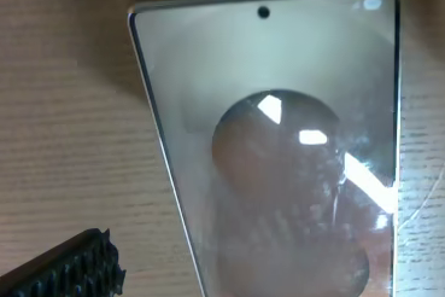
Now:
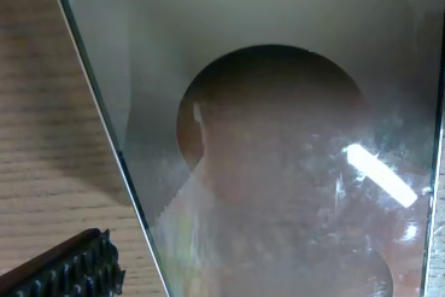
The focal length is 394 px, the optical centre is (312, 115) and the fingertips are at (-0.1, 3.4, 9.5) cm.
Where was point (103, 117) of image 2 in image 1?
[162, 142]
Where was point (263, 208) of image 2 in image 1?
[271, 204]
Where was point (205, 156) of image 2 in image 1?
[231, 167]
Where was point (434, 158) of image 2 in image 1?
[394, 168]
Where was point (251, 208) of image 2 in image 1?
[262, 204]
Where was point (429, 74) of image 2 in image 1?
[387, 108]
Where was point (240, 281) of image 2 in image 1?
[254, 262]
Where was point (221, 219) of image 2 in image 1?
[240, 212]
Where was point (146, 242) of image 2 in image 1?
[185, 234]
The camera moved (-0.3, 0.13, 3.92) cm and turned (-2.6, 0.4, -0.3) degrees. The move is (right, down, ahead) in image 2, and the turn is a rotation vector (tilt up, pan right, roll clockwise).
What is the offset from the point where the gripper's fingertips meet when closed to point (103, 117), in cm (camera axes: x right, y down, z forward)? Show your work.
Same point in image 1: (162, 142)
Lens distortion: small
With the camera's turn undone = (162, 142) rotated by (2.6, -0.4, 0.3) degrees = (159, 123)
Disparity in x = 159 - 103 = 56 px
Pixels from centre = 159 - 312 = -153 px
Depth = (focal length × move right - pixels from centre × move ahead) / disparity = (394 × (-0.3) - (-153) × 3.92) / 56 = (-118.2 - (-599.76)) / 56 = 481.56 / 56 = 8.6 cm
Right of the camera = (x - centre x) × depth / focal length = (103 - 312) × 8.6 / 394 = -4.6 cm
Down from the camera = (y - centre y) × depth / focal length = (117 - 115) × 8.6 / 394 = 0.0 cm
Offset = (right, down, depth) - fingertips = (-4.6, 0.0, 8.6) - (-0.1, 3.4, 9.5) = (-4.5, -3.4, -0.9) cm
Would closing now pinch that exact spot? no
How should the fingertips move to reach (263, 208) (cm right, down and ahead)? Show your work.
Same point in image 1: (271, 204)
Lens distortion: small
With the camera's turn undone = (271, 204) rotated by (2.6, -0.4, 0.3) degrees = (268, 185)
Disparity in y = 185 - 208 = -23 px
Pixels from centre = 185 - 115 = 70 px
Depth = (focal length × move down - pixels from centre × move ahead) / disparity = (394 × 0.13 - 70 × 3.92) / (-23) = (51.22 - 274.4) / (-23) = -223.18 / (-23) = 9.7 cm
Right of the camera = (x - centre x) × depth / focal length = (263 - 312) × 9.7 / 394 = -1.2 cm
Down from the camera = (y - centre y) × depth / focal length = (208 - 115) × 9.7 / 394 = 2.3 cm
Offset = (right, down, depth) - fingertips = (-1.2, 2.3, 9.7) - (-0.1, 3.4, 9.5) = (-1.1, -1.1, 0.2) cm
Would closing now pinch that exact spot? maybe
